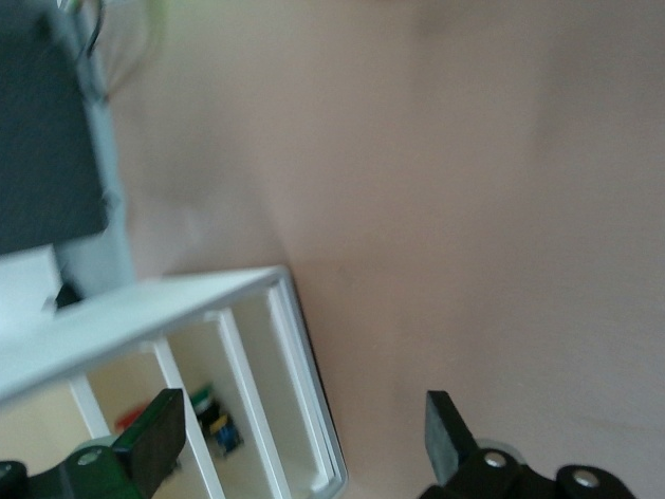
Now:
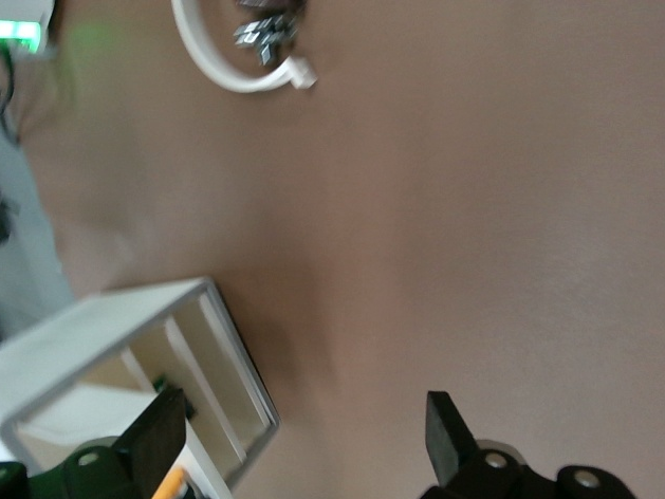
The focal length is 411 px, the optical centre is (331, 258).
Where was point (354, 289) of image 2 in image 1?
[500, 301]
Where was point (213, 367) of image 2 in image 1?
[271, 386]
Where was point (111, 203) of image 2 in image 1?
[185, 169]
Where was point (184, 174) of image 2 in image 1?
[273, 126]
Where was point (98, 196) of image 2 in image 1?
[173, 160]
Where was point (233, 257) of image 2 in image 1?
[319, 242]
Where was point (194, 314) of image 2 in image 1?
[257, 311]
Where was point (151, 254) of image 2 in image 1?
[220, 234]
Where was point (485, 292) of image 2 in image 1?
out of view
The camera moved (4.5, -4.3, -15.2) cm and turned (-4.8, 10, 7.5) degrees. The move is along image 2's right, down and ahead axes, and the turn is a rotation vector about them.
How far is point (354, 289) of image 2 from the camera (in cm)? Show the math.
In image 1: (500, 301)
Lens distortion: small
Without the rotation = (500, 301) rotated by (4.8, -10, -7.5) degrees = (422, 248)
Parallax in x = 422 − 354 = 68 px
Pixels from centre = 422 − 331 = 91 px
Depth = (focal length × move right − pixels from centre × move ahead) / parallax = (411 × 4.5 − 91 × (-15.2)) / 68 = (1849.5 − (-1383.2)) / 68 = 3232.7 / 68 = 47.5 cm
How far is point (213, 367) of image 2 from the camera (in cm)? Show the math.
In image 1: (271, 386)
Lens distortion: small
Without the rotation = (271, 386) rotated by (4.8, -10, -7.5) degrees = (213, 365)
Parallax in y = 365 − 367 = -2 px, too small to triangulate
Depth by eye ≈ 60.7 cm
